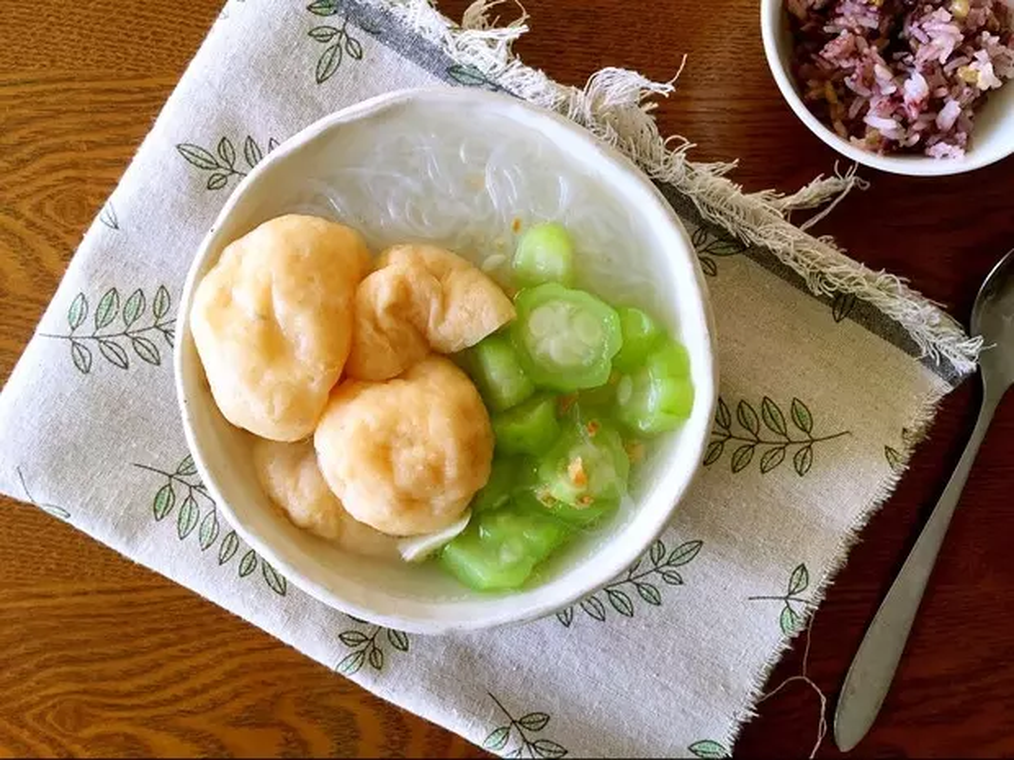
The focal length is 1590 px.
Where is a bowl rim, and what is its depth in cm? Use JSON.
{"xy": [615, 558], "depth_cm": 48.9}
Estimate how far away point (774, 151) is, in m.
0.541
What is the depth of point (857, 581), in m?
0.550
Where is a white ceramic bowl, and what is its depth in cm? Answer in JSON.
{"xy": [430, 584], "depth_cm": 50.3}
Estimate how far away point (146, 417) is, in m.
0.539
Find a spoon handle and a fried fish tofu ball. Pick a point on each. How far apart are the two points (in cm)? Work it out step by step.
Spoon handle: pixel (900, 608), depth ≈ 54.6 cm
Fried fish tofu ball: pixel (278, 322), depth ≈ 46.5 cm
Gap across the image ≈ 22.4 cm
Depth gap = 54.6 - 46.5 = 8.1 cm
Straight-line distance = sqrt(gap across the image^2 + depth gap^2) = sqrt(22.4^2 + 8.1^2) = 23.8 cm
